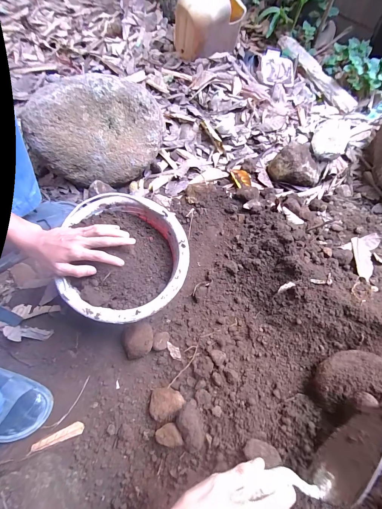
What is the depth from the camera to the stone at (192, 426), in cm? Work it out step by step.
Edges: (183, 405), (201, 450)
Physical size parallel to the image plane ≈ 8.4 cm
Size in the image = √((201 - 183)² + (450 - 405)²) = 48 px
Focal length ≈ 250 px
Distance from the camera = focal length · physical size / size in the image = 250 · 8.4 / 48 = 43.8 cm
